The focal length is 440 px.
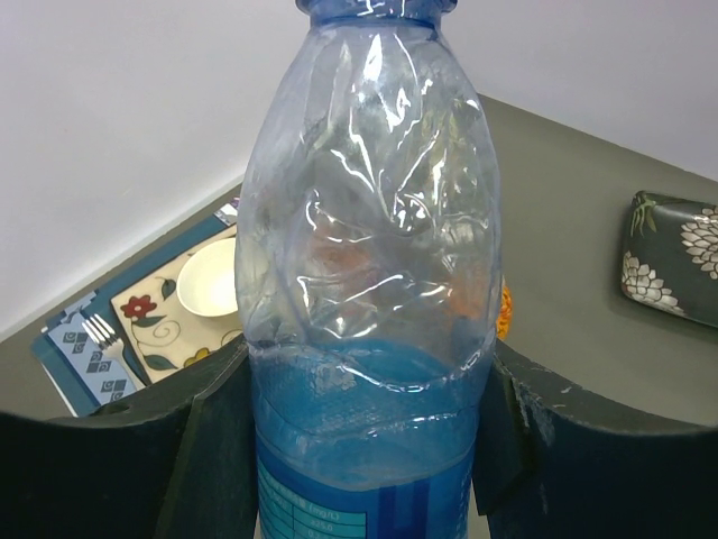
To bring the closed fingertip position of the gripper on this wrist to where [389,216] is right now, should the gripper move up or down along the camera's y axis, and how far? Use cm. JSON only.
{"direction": "up", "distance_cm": 2.9}

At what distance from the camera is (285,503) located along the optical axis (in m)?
0.091

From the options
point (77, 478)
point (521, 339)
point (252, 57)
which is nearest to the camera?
point (77, 478)

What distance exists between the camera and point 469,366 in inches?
3.64

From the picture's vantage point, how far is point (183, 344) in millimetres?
539

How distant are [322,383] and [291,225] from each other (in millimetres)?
31

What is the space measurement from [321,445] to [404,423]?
1.7 centimetres

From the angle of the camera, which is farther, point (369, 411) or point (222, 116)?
point (222, 116)

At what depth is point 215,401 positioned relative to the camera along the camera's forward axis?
0.082 m

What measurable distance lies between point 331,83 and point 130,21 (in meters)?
0.613

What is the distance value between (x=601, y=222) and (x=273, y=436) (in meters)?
0.624

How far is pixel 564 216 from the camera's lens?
0.612m

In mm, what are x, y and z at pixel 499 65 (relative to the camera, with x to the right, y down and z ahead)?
(248, -376, 800)

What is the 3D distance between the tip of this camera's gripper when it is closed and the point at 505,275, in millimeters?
449

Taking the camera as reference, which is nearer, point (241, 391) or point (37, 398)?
point (241, 391)

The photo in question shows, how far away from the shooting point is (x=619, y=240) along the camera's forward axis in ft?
1.883

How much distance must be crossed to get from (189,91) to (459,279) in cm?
67.6

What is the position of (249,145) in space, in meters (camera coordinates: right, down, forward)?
(-0.201, -0.218, 0.764)

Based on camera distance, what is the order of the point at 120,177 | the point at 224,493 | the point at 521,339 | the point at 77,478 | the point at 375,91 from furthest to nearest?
the point at 120,177 > the point at 521,339 > the point at 375,91 > the point at 224,493 > the point at 77,478

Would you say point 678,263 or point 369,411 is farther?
point 678,263

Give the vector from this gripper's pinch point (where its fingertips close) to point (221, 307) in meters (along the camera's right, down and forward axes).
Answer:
(-0.162, 0.022, 0.343)

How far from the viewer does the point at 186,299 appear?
0.502m

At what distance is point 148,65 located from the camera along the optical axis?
58.7cm

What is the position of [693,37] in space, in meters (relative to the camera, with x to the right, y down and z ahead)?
(0.432, -0.305, 0.570)

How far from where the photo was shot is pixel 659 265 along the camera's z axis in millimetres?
532

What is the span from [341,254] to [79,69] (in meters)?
0.619

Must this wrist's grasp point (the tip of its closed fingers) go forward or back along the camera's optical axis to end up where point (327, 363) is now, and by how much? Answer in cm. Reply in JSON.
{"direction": "back", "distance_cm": 6.5}
